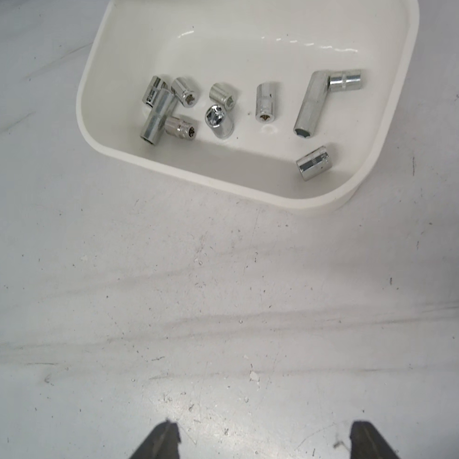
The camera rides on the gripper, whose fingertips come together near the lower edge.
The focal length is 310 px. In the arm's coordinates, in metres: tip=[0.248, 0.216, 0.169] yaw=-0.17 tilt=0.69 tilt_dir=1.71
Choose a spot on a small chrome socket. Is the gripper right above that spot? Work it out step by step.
Small chrome socket: pixel (218, 120)
Where the gripper would land: (317, 369)
Error right in the picture ≈ -0.080 m
Error up in the picture ≈ 0.197 m
Picture right, in the arm's axes = (cos(yaw), sin(yaw)) = (cos(-0.17), sin(-0.17)) = (0.986, -0.169)
Picture up, in the arm's axes = (-sin(yaw), cos(yaw)) = (0.169, 0.986)
Move = error right · picture right + error up · picture up = -0.080 · (0.986, -0.169) + 0.197 · (0.169, 0.986) = (-0.046, 0.208) m
New position = tip + move = (0.248, 0.216) + (-0.046, 0.208) = (0.202, 0.424) m
Distance to move = √((-0.046)² + 0.208²) = 0.213 m
Lined up (within 0.02 m)? 0.213 ≥ 0.02, so no
